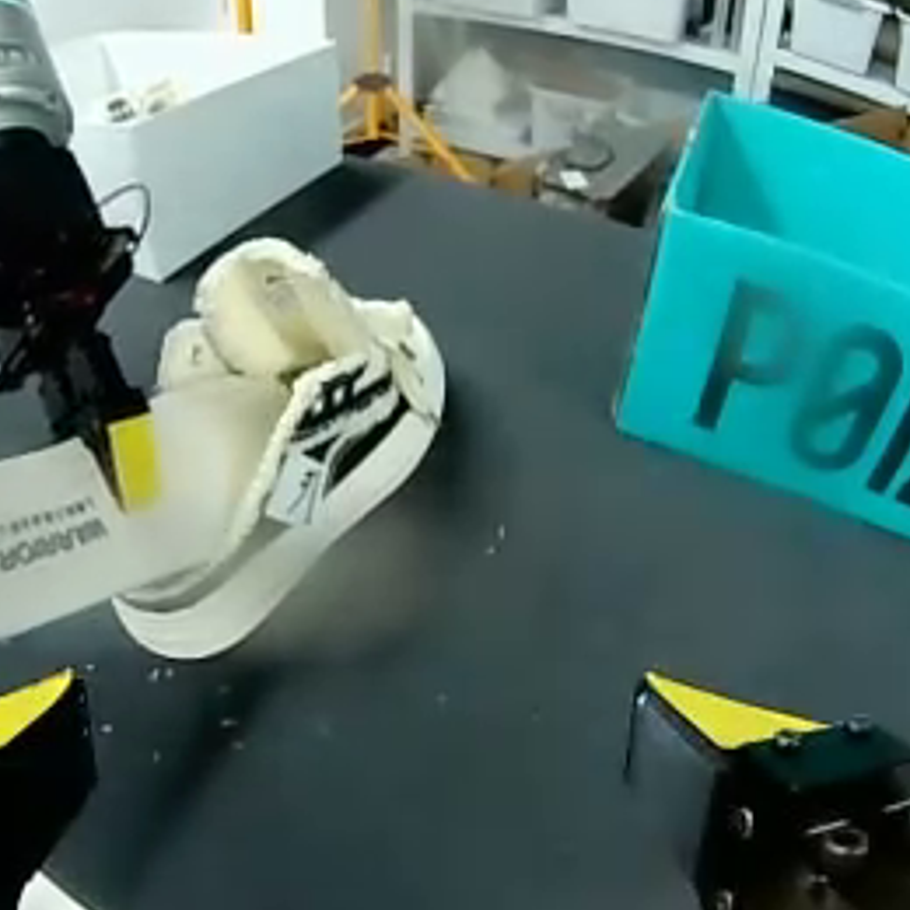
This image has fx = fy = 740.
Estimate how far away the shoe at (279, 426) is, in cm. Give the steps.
Actual size ~ 19.1 cm
Edge pixels: (164, 657), (346, 294)
Size in pixels = sqrt((346 - 164)**2 + (657 - 294)**2) = 406 px
Depth = focal length * actual size / size in pixels = 740 * 19.1 / 406 = 34.8 cm
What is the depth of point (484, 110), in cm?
259.8
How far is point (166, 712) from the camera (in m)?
0.317
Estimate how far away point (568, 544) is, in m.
0.386
